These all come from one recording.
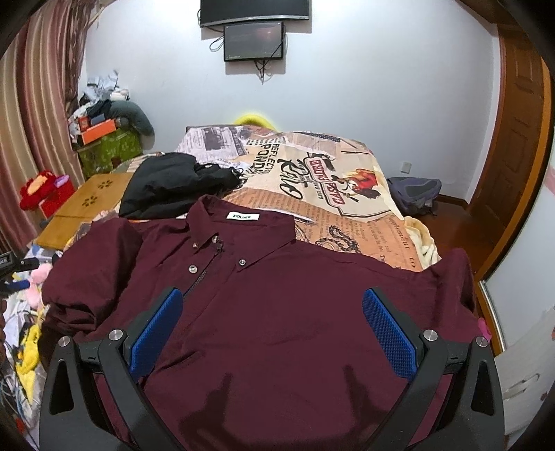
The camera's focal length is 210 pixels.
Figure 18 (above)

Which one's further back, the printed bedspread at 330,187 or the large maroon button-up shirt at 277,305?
the printed bedspread
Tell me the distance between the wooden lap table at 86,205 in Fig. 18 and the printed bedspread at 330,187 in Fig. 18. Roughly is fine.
0.90m
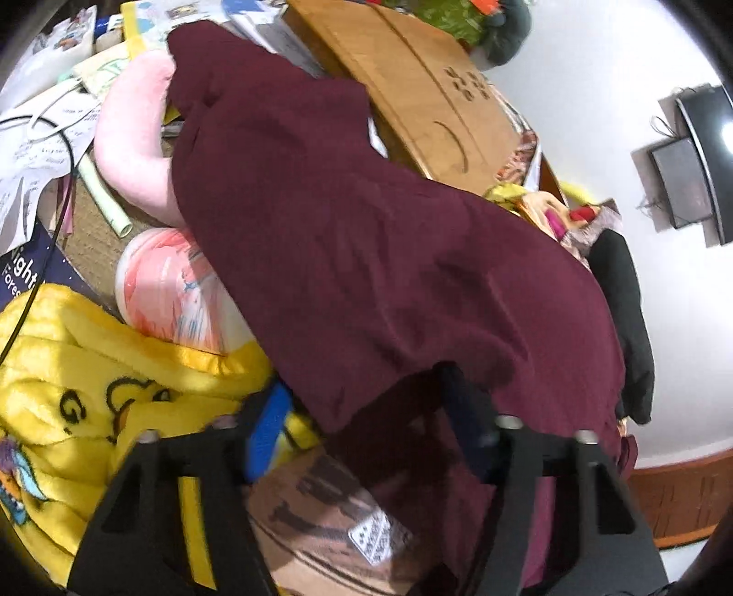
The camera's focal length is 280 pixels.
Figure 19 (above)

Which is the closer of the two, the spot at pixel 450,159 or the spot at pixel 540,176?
the spot at pixel 450,159
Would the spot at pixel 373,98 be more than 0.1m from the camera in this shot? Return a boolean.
true
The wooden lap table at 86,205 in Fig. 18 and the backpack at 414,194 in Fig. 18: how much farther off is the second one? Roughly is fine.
0.62m
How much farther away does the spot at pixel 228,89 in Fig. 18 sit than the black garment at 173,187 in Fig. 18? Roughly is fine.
0.85m
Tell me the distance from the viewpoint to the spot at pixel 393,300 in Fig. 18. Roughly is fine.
0.22m
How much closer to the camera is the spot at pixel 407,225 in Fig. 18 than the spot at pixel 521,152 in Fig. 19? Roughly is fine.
0.28m
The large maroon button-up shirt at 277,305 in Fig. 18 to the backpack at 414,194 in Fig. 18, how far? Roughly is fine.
1.44m
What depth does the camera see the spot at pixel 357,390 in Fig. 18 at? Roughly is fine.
0.15m
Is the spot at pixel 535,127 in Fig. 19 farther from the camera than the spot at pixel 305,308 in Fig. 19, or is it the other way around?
the spot at pixel 535,127 in Fig. 19
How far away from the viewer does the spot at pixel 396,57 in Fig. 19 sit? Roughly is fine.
0.24m
